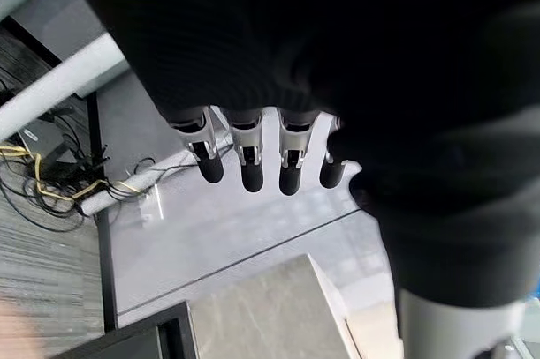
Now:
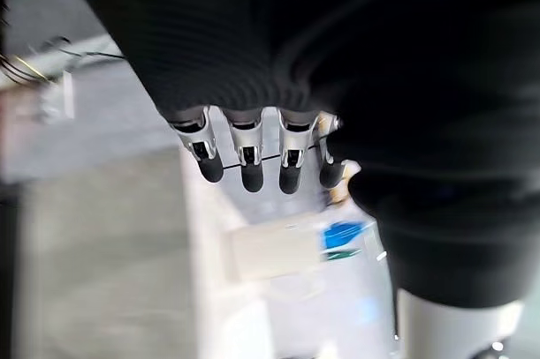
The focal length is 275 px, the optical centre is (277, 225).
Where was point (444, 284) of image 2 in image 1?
on the gripper
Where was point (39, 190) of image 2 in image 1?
[193, 297]
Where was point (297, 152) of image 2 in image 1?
on the gripper
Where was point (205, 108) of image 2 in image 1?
on the gripper
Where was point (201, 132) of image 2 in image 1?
on the gripper
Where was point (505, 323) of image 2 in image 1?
on the gripper
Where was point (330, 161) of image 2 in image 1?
on the gripper
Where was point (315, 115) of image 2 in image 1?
on the gripper
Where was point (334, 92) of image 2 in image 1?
on the gripper
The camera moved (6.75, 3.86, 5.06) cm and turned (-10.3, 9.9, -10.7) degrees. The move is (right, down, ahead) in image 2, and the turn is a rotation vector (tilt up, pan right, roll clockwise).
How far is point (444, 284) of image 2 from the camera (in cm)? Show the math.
In image 1: it moves with the camera, so can't triangulate
Estimated depth ≈ 7.0 cm
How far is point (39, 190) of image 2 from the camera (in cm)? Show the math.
In image 1: (193, 297)
Lens distortion: small
Without the rotation = (193, 297) rotated by (10.3, -9.9, 10.7) degrees = (133, 228)
Parallax in x = 133 − 39 = 94 px
Pixels from centre = 133 − 277 = -144 px
Depth = (focal length × move right − pixels from centre × move ahead) / parallax = (275 × 6.75 − (-144) × 5.06) / 94 = (1856.25 − (-728.64)) / 94 = 2584.89 / 94 = 27.5 cm
